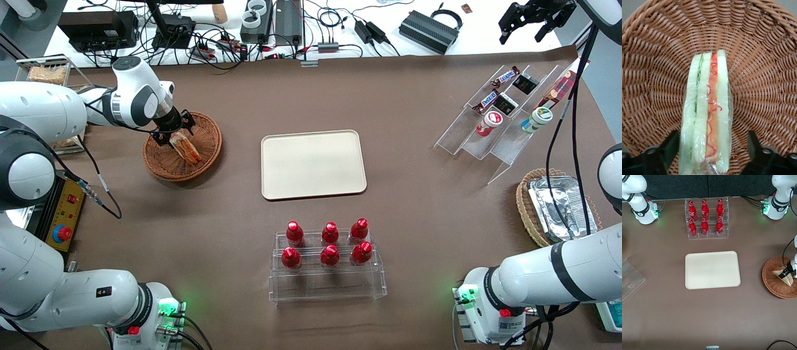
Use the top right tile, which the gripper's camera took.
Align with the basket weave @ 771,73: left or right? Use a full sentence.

In the photo, the basket weave @ 771,73 is found to the right of the gripper.

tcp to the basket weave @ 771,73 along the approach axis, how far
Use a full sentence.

Only counting the approach direction, the basket weave @ 771,73 is forward of the fingertip plane by 7.0 centimetres.

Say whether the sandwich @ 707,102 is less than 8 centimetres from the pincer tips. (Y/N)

Y

